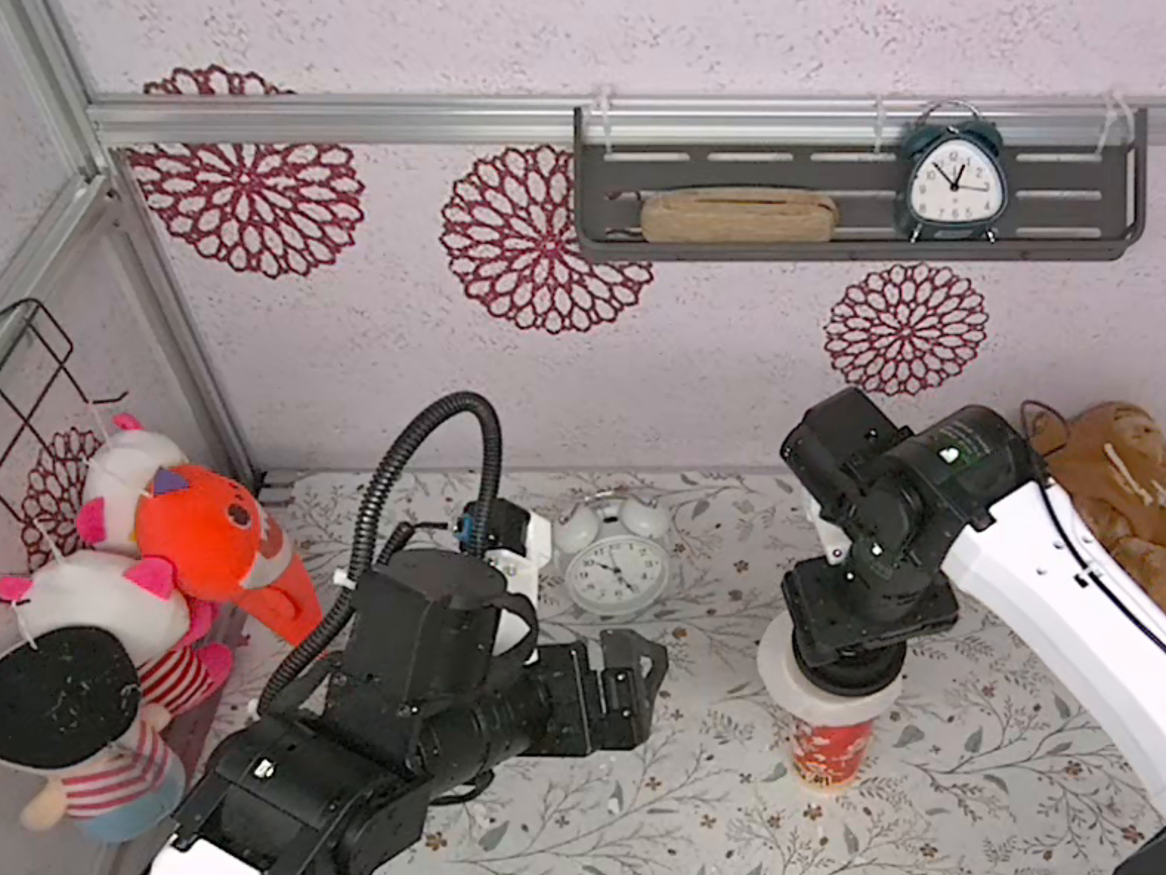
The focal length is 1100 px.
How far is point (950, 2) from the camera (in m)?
0.891
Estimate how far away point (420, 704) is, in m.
0.501
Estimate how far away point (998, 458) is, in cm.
59.4
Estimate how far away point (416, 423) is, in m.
0.509
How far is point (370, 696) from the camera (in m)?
0.505
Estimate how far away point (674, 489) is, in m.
1.234
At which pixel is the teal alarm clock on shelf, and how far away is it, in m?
(955, 181), 0.914 m
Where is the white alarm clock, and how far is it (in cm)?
(618, 547), 105.1 cm
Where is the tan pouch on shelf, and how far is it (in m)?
(673, 218), 0.901 m
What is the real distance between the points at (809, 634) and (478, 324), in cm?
57.9
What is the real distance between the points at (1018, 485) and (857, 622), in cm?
19.0
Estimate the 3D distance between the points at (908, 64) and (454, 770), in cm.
71.8
